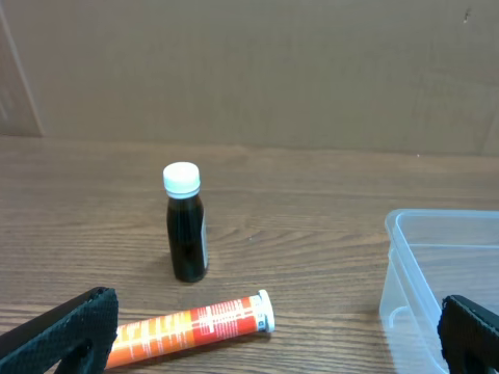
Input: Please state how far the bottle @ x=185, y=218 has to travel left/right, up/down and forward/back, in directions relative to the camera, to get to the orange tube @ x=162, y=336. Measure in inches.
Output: Left: 0.2 inches; down: 3.3 inches; back: 1.7 inches.
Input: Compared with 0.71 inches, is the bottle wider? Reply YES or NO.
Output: YES.
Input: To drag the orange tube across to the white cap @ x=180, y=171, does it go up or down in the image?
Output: Up.
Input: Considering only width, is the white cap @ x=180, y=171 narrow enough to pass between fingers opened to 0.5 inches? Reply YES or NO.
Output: NO.
